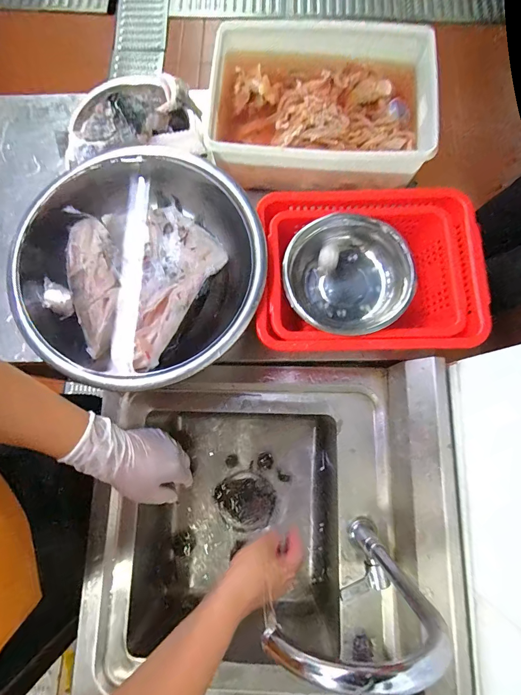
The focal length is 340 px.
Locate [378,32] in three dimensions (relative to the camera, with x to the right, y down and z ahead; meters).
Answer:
(0.192, -0.513, 0.556)

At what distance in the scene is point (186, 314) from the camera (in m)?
0.465

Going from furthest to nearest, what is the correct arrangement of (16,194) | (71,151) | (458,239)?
(16,194), (71,151), (458,239)

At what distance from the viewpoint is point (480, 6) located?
1.723 m

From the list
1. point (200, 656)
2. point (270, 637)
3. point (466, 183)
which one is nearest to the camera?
point (270, 637)

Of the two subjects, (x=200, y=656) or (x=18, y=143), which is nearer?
(x=200, y=656)

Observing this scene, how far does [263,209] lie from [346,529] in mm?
503

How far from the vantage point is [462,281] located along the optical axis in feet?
1.579

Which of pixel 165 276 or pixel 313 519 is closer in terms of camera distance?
pixel 165 276

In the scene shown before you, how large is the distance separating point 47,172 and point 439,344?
727mm

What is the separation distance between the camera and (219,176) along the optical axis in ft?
1.598

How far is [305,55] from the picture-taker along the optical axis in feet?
1.878

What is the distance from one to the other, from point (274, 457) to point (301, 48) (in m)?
0.733

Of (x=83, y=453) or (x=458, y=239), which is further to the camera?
(x=458, y=239)

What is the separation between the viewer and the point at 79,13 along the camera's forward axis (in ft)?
6.043

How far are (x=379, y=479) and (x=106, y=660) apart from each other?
47.0 cm

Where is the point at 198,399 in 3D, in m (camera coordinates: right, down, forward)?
(-0.102, 0.085, 0.557)

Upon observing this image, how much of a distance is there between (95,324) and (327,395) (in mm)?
368

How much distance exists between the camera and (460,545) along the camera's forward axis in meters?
0.412

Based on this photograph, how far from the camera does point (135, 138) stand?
539mm

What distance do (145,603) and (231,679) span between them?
0.221 meters

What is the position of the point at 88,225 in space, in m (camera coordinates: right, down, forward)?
(-0.245, -0.173, 0.486)

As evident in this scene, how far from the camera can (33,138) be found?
637mm
